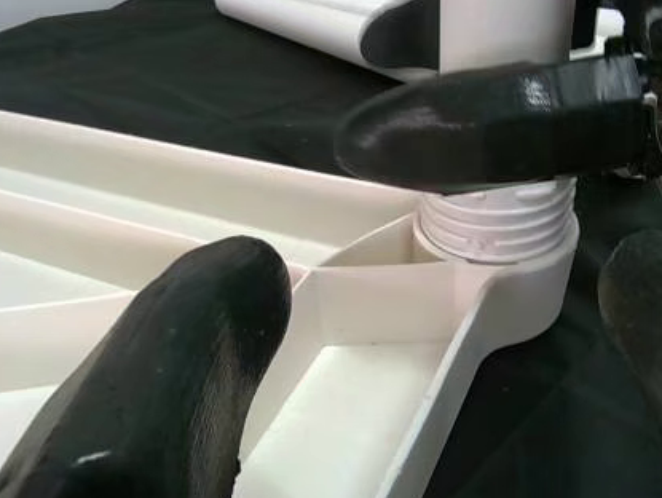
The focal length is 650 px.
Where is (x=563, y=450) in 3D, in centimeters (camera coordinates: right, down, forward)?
(6.3, 5.4, 17.0)

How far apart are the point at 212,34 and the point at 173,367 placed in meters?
0.483

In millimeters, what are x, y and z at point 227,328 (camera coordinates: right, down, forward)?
(-12, 9, 79)

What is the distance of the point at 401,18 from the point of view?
234mm

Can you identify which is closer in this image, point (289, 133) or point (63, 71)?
point (289, 133)

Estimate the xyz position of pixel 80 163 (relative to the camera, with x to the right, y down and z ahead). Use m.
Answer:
(-0.123, -0.042, 0.330)

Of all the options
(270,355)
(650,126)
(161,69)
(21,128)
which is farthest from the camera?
(161,69)

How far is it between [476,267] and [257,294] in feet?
0.406

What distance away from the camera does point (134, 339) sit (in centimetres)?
6.9

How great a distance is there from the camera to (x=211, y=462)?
0.235 feet

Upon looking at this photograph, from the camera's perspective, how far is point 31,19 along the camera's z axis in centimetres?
58.8

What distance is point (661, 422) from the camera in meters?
0.084

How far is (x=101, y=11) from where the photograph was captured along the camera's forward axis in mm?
582

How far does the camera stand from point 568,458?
16.8 centimetres

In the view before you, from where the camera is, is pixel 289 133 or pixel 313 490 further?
pixel 289 133

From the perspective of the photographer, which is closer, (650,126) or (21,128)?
(650,126)

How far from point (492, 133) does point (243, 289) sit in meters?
0.084

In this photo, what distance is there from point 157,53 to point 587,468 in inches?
16.60

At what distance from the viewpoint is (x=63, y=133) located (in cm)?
32.5

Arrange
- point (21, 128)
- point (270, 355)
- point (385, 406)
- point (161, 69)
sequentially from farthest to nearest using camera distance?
point (161, 69) → point (21, 128) → point (385, 406) → point (270, 355)

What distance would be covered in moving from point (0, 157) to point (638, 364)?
0.361 m

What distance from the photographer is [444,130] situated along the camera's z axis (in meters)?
0.151
